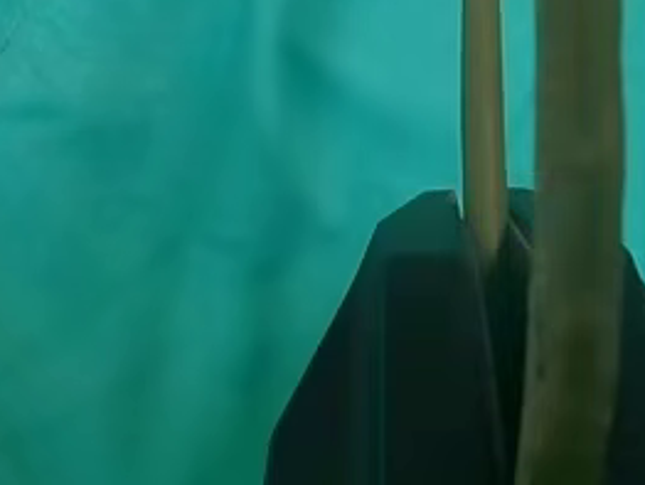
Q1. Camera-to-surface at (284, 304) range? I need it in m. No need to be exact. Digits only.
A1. 0.14

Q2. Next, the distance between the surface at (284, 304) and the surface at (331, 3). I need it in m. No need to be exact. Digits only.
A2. 0.05

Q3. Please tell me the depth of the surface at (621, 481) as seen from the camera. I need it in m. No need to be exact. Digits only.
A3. 0.06

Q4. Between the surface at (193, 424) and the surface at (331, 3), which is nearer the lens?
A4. surface at (193, 424)

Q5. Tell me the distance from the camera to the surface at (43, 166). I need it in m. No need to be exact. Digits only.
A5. 0.14

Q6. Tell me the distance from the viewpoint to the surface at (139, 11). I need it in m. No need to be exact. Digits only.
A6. 0.15

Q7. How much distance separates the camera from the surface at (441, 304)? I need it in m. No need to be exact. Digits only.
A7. 0.07

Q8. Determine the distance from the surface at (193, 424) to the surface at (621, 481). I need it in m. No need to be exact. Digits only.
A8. 0.08

